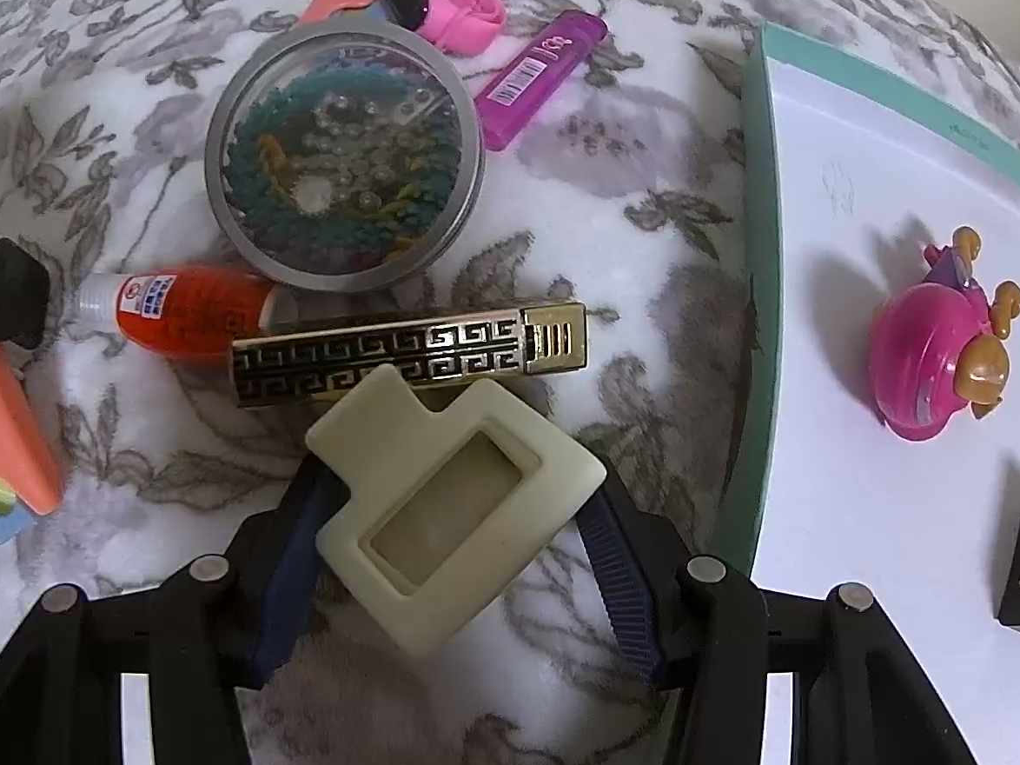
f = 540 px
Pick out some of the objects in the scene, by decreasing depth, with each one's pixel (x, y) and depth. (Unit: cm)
- purple rectangular tube: [509, 101]; 16.2 cm
- orange glue bottle: [195, 313]; 12.9 cm
- round clear container: [344, 155]; 12.2 cm
- gold black lighter: [321, 361]; 11.0 cm

